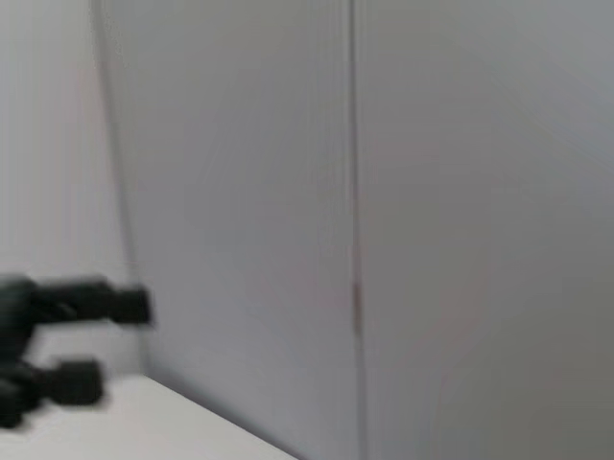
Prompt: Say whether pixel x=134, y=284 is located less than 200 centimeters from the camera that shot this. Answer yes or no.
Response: yes

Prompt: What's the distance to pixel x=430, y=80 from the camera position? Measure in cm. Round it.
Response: Pixel x=430, y=80 sits about 41 centimeters away.

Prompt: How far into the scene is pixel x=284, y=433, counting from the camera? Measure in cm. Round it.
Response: I'd say 63 centimeters.

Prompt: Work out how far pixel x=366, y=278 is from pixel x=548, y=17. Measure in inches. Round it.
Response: 10 inches

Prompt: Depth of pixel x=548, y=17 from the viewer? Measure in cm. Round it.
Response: Approximately 34 centimeters.

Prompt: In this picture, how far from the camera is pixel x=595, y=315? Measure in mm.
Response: Around 368 millimeters.

